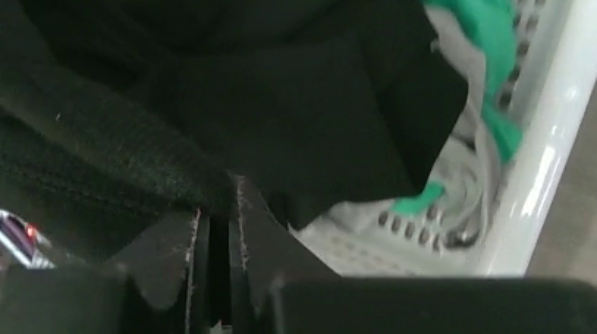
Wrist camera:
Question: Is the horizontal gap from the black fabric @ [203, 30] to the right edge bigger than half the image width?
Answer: yes

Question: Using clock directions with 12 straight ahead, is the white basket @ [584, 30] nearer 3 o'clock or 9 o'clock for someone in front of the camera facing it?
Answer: 9 o'clock

